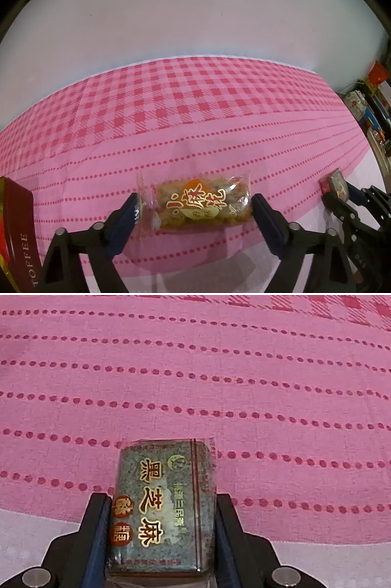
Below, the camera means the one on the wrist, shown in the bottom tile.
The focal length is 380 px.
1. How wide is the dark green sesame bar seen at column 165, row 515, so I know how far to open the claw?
Approx. 1.2 inches
